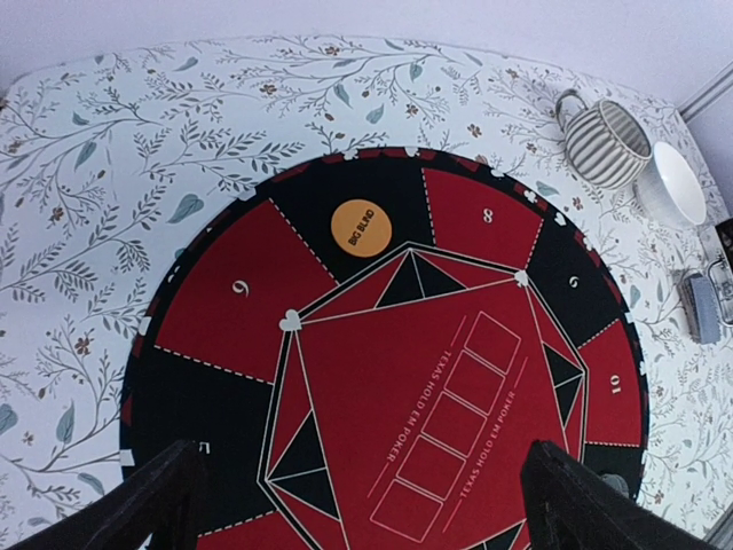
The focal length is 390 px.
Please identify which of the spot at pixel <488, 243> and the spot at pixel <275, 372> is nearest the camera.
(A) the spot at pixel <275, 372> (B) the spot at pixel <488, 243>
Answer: (A)
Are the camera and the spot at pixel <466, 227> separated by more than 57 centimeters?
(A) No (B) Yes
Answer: (A)
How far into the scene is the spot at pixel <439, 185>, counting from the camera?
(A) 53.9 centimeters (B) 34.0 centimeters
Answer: (B)
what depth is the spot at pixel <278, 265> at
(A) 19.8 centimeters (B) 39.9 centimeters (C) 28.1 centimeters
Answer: (C)
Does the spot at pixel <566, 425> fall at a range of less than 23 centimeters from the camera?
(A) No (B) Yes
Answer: (A)
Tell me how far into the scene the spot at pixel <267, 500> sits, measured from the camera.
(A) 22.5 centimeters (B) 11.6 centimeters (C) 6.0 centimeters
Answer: (A)
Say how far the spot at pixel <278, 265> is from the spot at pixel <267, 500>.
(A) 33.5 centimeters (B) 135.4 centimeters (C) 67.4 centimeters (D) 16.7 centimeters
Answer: (D)
